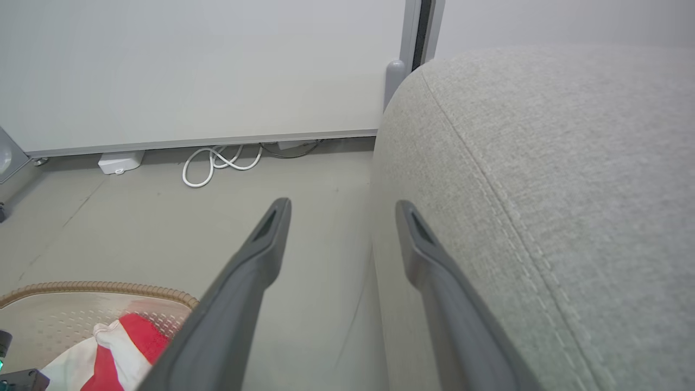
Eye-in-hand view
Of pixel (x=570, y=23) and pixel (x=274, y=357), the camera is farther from pixel (x=570, y=23).
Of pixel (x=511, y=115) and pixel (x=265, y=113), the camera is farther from pixel (x=265, y=113).
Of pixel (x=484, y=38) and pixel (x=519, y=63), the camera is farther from pixel (x=484, y=38).
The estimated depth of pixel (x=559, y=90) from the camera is 6.8 inches.
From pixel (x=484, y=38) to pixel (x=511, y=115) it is 19.0 inches.
